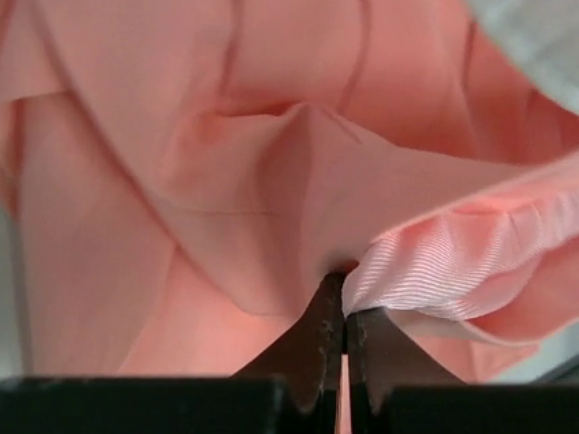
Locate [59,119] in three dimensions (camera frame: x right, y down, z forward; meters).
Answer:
(-0.067, -0.029, 0.164)

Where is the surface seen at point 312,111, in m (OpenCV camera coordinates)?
(0.008, -0.036, 0.182)

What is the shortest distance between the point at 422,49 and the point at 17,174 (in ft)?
0.508

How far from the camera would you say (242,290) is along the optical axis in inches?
7.58

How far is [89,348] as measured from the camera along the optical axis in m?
0.175

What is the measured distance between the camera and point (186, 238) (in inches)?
7.23

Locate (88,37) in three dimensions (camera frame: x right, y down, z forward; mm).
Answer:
(-57, -51, 157)

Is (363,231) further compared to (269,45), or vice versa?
(269,45)

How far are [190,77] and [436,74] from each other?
0.106 m

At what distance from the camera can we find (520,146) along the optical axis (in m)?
0.242

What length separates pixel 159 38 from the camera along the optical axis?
0.166m

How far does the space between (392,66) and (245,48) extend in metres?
0.064

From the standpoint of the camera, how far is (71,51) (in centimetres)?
15.5

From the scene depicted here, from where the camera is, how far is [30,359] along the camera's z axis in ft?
0.570

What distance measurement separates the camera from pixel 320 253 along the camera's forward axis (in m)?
0.139

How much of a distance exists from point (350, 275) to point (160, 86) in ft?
0.286

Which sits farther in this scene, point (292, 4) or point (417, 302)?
point (292, 4)

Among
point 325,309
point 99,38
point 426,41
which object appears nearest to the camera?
point 325,309

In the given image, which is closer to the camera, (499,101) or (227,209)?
(227,209)

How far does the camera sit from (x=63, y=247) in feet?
0.558

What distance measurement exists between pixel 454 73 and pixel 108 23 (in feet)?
0.457

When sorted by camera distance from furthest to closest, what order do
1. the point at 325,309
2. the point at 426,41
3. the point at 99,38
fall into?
the point at 426,41, the point at 99,38, the point at 325,309

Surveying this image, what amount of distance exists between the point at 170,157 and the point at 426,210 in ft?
0.282
